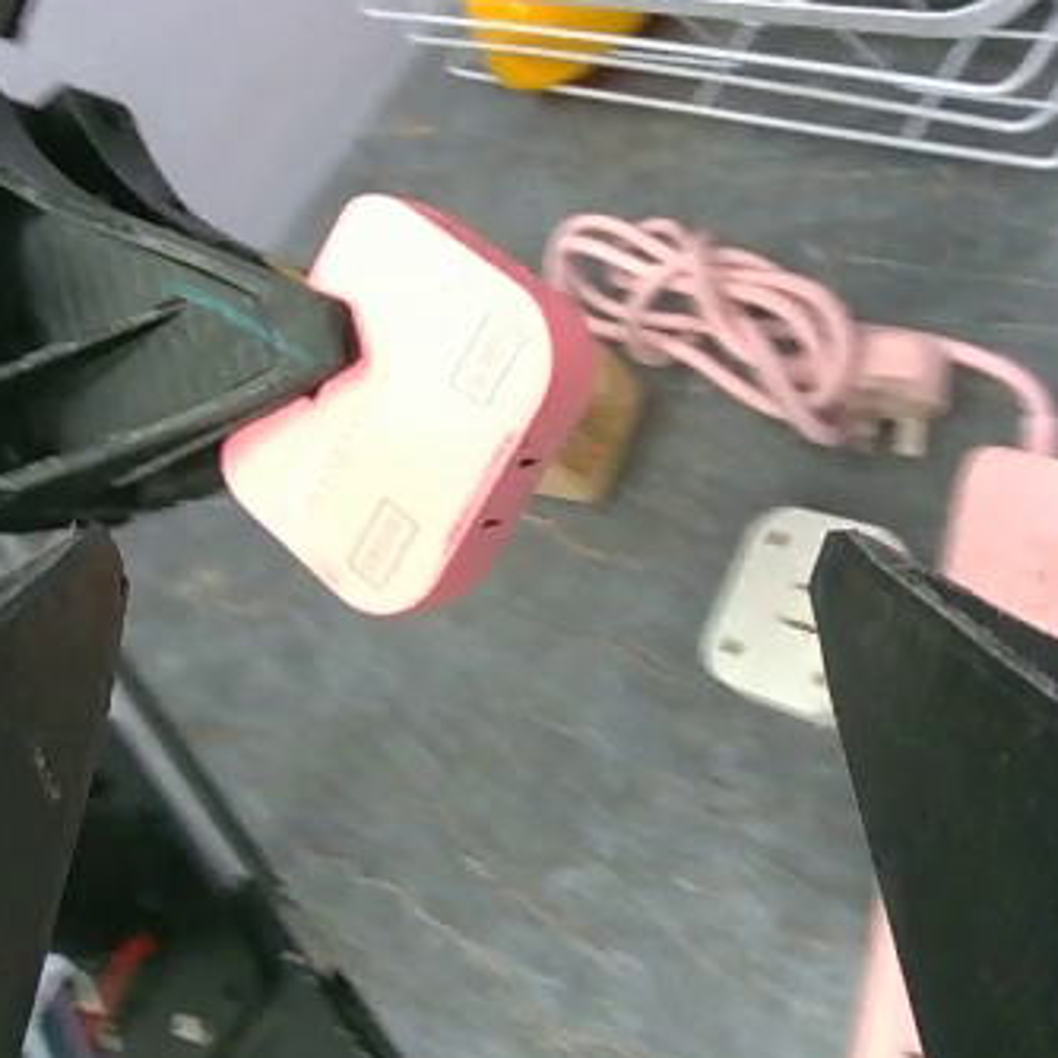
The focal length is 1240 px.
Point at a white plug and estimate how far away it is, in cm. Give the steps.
Position in the image: (761, 644)
Edge pixels: (756, 702), (833, 518)
Span in pixels = √((833 − 756)² + (702 − 518)²) = 199 px
Real span ≈ 6.6 cm
Distance from the camera = focal length × real span / span in pixels = 1240 × 6.6 / 199 = 41.1 cm
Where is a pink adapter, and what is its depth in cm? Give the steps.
Position in the image: (397, 479)
Edge pixels: (308, 568), (500, 251)
Span in pixels = √((500 − 308)² + (568 − 251)²) = 371 px
Real span ≈ 6.6 cm
Distance from the camera = focal length × real span / span in pixels = 1240 × 6.6 / 371 = 22.1 cm
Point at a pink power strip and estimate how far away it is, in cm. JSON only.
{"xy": [1037, 543], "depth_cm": 34.7}
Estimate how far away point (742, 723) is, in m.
0.411
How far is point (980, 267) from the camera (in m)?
0.442
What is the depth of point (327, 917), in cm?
47.5
